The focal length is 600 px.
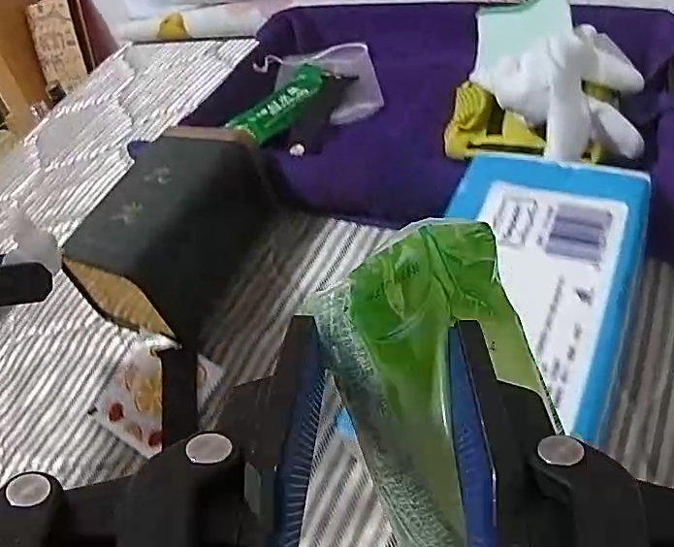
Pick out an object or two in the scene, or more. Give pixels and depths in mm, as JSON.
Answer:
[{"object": "blue box", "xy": [567, 262], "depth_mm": 228}, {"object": "green tissue packet", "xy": [422, 349], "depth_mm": 130}]

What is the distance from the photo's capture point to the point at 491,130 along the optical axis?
13.98 inches

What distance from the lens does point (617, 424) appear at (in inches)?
9.37

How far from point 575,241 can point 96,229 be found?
0.255 metres

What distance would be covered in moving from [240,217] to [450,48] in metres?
0.232

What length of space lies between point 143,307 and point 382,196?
0.148 m

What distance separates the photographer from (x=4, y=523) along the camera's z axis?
63 mm

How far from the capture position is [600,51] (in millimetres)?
306

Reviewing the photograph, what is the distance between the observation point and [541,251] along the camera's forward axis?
234mm

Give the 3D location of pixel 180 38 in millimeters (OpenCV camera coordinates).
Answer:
(-180, -257, 617)

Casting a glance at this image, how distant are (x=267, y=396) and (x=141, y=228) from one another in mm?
244

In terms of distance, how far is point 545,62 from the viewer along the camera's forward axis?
0.963 feet

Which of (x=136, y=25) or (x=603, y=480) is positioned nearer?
(x=603, y=480)

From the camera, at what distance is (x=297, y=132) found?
417mm

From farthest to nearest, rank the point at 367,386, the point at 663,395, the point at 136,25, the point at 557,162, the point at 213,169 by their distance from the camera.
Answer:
1. the point at 136,25
2. the point at 213,169
3. the point at 557,162
4. the point at 663,395
5. the point at 367,386

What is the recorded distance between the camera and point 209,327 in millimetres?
341

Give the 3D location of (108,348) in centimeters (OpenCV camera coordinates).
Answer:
(-14.2, 5.0, 35.2)

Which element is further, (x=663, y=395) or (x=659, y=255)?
(x=659, y=255)
